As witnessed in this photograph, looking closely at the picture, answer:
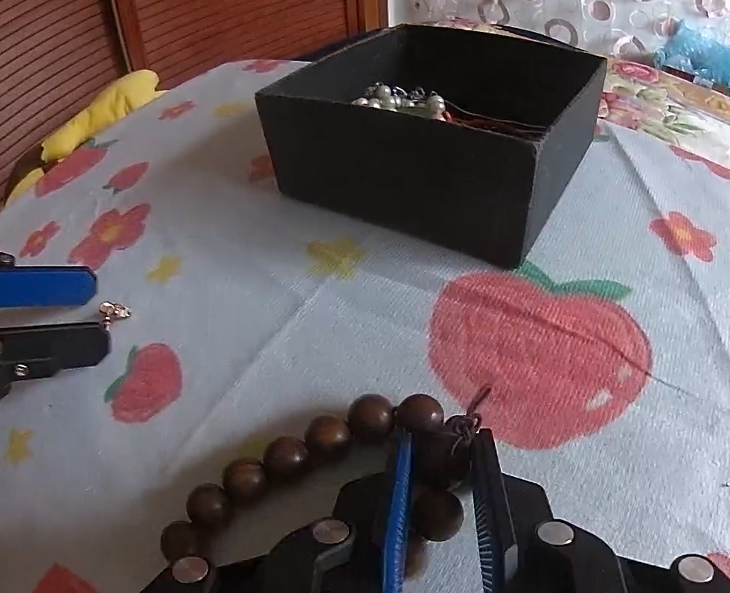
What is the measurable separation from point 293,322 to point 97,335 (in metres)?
0.08

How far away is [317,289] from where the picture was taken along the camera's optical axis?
0.586ft

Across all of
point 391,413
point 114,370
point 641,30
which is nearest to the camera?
point 391,413

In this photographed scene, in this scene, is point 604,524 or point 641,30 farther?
point 641,30

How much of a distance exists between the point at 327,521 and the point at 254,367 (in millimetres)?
86

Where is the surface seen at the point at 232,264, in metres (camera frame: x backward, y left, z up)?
(-0.197, 0.059, 0.015)

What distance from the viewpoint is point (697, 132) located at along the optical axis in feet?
2.62

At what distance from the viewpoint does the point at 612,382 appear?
133 mm

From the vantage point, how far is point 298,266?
190mm

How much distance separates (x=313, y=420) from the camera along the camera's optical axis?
0.13 m

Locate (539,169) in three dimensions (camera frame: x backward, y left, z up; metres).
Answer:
(-0.140, -0.056, 0.043)

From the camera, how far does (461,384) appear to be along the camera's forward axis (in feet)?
0.46

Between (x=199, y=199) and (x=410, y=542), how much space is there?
0.20 m

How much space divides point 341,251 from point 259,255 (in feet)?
0.12

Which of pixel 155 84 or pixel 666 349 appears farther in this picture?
pixel 155 84

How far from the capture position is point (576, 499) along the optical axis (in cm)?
11.0

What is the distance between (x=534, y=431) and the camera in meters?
0.13
